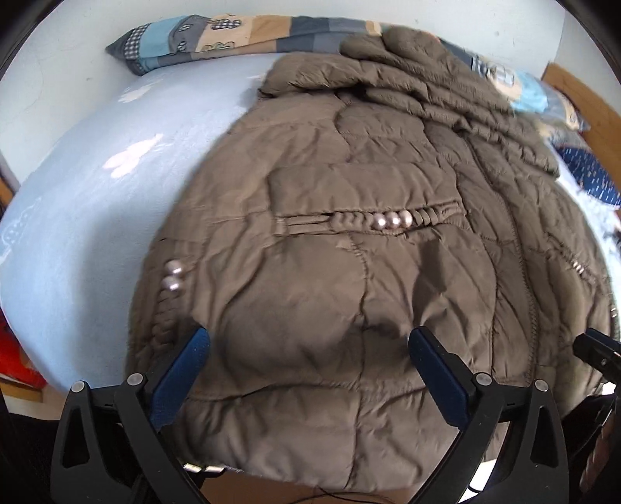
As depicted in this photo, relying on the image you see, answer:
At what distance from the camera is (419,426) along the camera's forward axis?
0.271 feet

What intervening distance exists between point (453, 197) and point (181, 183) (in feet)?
0.734

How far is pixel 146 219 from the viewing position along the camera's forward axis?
0.167m

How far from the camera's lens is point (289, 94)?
218 millimetres

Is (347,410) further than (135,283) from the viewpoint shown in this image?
No

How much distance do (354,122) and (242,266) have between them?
0.165m

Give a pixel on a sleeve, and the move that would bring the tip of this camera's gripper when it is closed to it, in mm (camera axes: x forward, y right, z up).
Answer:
[446,89], offset (63, 162, 234)

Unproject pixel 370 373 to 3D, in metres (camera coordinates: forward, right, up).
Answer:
(0.094, 0.028, -0.051)

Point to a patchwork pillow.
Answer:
(232,34)

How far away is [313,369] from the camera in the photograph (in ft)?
0.308

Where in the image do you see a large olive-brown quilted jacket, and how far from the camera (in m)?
(330, 194), 0.133 m

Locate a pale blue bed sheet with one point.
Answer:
(76, 232)

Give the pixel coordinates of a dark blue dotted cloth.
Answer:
(593, 174)

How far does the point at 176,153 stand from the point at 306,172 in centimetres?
16.9

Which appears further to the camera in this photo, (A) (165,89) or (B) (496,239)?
(A) (165,89)

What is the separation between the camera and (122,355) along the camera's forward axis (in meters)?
0.112

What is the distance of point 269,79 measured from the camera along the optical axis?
0.218 metres

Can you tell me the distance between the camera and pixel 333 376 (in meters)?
0.093

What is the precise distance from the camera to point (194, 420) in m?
0.081

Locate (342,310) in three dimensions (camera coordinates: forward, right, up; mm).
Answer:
(106, 16, -24)

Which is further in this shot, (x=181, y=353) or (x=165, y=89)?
(x=165, y=89)
